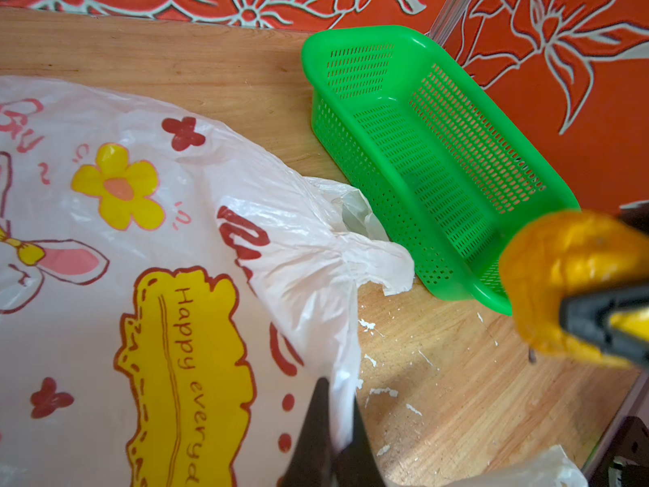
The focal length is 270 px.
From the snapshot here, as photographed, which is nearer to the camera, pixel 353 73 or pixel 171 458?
pixel 171 458

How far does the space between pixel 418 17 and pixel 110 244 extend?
704mm

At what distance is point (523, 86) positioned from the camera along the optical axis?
1.765 ft

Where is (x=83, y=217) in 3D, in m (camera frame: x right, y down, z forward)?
(-0.182, -0.019, 0.213)

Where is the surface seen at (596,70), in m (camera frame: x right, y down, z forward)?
(0.469, -0.279, 0.440)

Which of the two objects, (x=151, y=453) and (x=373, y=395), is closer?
(x=151, y=453)

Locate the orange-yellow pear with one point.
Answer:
(551, 261)

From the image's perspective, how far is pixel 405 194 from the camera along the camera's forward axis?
26.9 cm

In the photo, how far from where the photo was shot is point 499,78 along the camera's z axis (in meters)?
0.570

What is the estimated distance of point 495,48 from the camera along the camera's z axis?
1.844 ft

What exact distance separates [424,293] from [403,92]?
0.327m

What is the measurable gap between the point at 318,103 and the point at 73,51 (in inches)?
11.56

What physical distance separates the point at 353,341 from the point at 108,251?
21.0 cm

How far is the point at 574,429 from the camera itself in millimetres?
321

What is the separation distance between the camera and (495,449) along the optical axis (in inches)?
11.18

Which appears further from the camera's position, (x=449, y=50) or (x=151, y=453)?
(x=449, y=50)

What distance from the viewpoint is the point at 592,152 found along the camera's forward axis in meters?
0.474

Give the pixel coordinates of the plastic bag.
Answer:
[236, 210]

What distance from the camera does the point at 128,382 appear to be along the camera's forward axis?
0.195m
